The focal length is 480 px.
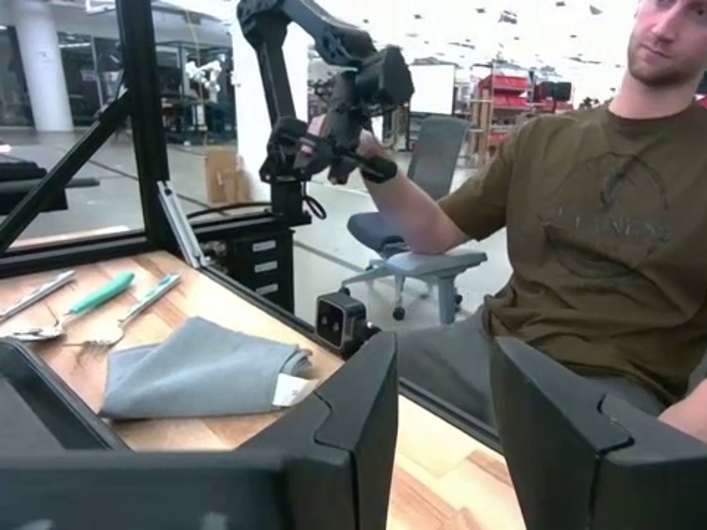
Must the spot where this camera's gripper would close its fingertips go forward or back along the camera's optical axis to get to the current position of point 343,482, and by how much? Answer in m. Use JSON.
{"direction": "back", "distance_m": 0.059}

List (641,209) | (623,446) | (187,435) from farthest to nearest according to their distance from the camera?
(641,209), (187,435), (623,446)

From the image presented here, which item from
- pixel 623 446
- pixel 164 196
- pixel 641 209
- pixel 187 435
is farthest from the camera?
pixel 164 196

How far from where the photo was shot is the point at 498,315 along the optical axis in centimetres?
69.2

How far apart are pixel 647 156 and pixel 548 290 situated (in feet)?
0.689

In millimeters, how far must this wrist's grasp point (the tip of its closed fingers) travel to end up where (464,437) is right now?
294

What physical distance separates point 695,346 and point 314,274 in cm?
207.5

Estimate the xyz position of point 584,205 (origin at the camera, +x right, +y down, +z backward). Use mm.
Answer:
(302, -78, -597)

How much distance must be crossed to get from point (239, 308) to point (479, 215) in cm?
38.2

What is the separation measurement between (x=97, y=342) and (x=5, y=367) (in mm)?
81

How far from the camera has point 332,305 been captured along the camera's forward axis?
49.2 cm

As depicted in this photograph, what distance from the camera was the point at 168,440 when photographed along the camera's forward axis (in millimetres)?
373

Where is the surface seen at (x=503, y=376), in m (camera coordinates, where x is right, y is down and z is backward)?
(0.029, 0.022, -0.090)

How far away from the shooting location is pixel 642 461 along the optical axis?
0.049m

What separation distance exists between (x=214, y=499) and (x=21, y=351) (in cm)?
50.3

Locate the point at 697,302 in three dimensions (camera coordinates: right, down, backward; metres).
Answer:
(0.429, 0.047, -0.551)

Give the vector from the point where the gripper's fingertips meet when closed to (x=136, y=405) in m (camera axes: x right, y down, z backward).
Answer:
(-0.193, 0.092, -0.288)

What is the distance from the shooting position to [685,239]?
1.718ft

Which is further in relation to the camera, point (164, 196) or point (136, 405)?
point (164, 196)

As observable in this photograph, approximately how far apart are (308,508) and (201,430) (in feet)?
1.261

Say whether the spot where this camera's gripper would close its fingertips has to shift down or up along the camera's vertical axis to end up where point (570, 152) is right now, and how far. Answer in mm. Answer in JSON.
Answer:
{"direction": "up", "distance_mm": 172}

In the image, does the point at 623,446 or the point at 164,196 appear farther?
the point at 164,196

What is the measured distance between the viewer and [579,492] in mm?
61

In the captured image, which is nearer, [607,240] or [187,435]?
[187,435]

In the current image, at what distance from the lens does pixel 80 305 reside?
0.579 m

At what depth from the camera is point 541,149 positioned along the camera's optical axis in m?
0.652

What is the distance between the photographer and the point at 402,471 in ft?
1.104
